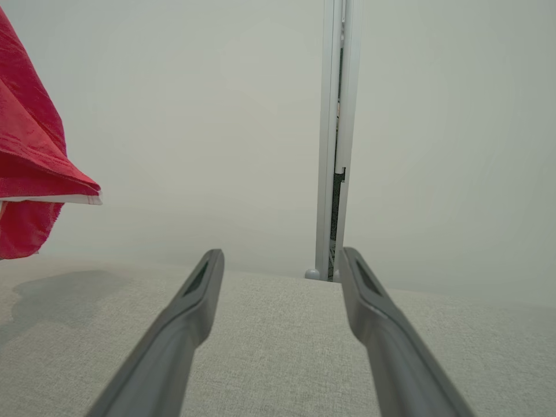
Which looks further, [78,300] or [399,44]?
[399,44]

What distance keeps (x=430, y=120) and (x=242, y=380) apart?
1.939 feet

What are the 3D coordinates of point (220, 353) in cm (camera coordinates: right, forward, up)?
(-5.8, 27.2, -14.4)

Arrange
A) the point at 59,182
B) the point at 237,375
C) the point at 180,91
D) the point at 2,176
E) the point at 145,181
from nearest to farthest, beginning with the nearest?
the point at 237,375 < the point at 2,176 < the point at 59,182 < the point at 180,91 < the point at 145,181

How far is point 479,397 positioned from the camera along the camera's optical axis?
0.742 feet

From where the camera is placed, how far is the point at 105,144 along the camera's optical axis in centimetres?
78.2

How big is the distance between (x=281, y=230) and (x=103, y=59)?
0.61 m

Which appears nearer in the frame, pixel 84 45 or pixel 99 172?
pixel 84 45

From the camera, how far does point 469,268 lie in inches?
25.18

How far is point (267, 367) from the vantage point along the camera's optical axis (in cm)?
25.5

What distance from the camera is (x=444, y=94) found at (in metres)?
0.57

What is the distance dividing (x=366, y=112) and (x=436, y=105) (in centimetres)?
13.6

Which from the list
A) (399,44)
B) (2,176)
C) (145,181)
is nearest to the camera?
(2,176)

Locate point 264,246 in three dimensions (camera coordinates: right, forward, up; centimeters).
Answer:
(-3.5, 75.0, -10.1)

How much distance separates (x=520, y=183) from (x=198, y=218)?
2.439 ft

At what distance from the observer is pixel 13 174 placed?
0.994ft

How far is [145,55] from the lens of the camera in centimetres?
69.2

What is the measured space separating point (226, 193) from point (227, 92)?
0.24 m

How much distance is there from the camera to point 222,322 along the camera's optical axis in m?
0.32

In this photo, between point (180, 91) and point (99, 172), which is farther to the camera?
point (99, 172)

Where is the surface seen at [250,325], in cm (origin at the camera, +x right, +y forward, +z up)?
(-3.2, 31.6, -13.3)

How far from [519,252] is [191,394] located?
0.71 m

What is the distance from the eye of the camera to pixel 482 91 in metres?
0.55
